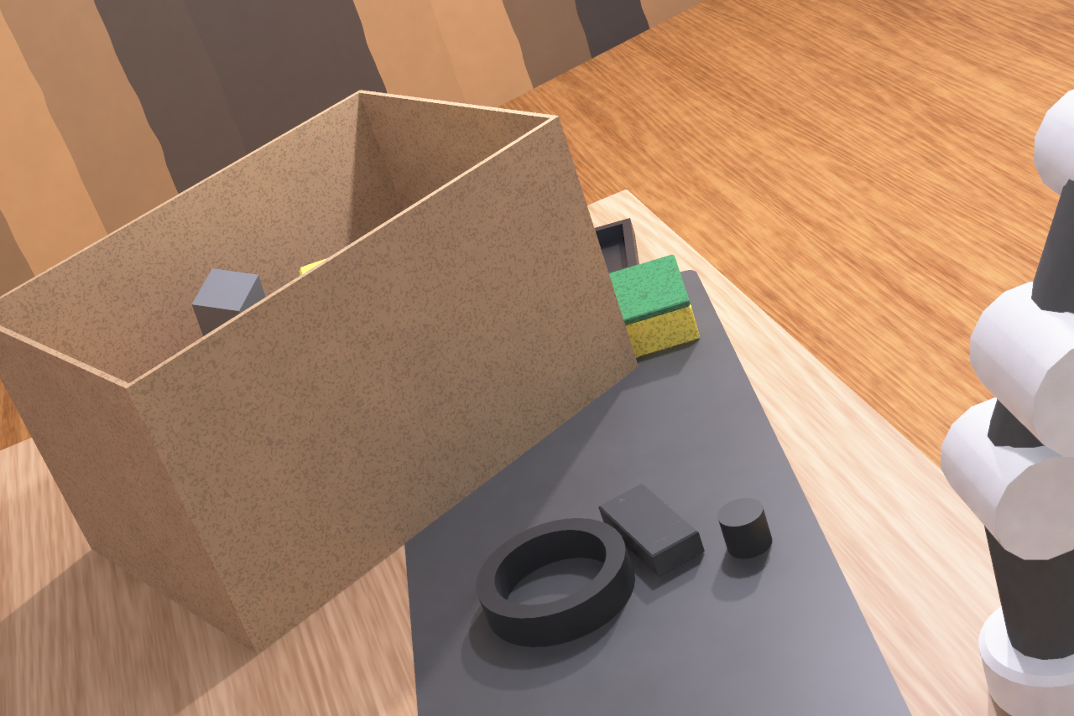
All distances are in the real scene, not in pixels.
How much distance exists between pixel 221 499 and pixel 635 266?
1.458 feet

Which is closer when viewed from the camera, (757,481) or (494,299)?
(757,481)

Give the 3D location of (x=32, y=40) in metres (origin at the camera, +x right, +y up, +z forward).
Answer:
(-1.050, 0.661, 3.478)

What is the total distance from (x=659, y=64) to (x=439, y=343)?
2908 millimetres

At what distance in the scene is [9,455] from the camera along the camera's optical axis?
153.0cm

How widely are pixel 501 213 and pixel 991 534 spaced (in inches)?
18.97

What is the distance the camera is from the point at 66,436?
120.6cm

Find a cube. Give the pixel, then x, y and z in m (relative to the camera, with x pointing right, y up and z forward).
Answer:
(225, 298), at (-0.240, 0.046, 1.285)

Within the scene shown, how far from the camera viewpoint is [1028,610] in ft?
2.79

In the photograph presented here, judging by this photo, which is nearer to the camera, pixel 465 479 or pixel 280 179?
pixel 465 479

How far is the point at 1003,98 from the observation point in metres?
3.25

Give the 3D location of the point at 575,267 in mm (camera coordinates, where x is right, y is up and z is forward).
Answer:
(29, 69, 1258)

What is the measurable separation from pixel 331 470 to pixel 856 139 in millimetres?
2335

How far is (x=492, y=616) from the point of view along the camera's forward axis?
1067mm

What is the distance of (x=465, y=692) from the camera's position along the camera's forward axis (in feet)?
3.41

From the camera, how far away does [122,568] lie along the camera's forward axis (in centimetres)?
129.2

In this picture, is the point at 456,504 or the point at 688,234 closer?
the point at 456,504

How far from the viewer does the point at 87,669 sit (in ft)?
3.90

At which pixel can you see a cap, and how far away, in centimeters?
(745, 528), 105.7 centimeters
